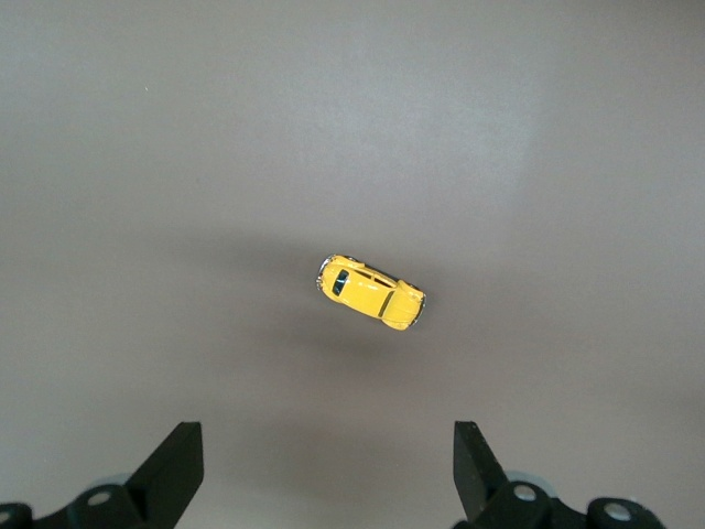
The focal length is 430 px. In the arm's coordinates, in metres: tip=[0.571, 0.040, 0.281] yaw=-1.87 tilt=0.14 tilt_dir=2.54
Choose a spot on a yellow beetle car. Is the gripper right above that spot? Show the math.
Yellow beetle car: pixel (356, 285)
Going straight down, the gripper lands at: (355, 276)
Gap right in the picture ≈ 0.000 m
Gap up in the picture ≈ -0.008 m
Picture right, in the arm's axes = (cos(yaw), sin(yaw)) = (cos(-1.87), sin(-1.87)) = (-0.295, -0.956)
Picture up, in the arm's axes = (-sin(yaw), cos(yaw)) = (0.956, -0.295)
Move = gap right × picture right + gap up × picture up = 0.000 × (-0.295, -0.956) + (-0.008) × (0.956, -0.295) = (-0.008, 0.002) m
Target = tip + move = (0.571, 0.040) + (-0.008, 0.002) = (0.563, 0.042) m
Distance to move = √((-0.008)² + 0.002²) = 0.008 m
Lined up (within 0.02 m)? 0.008 < 0.02, so yes
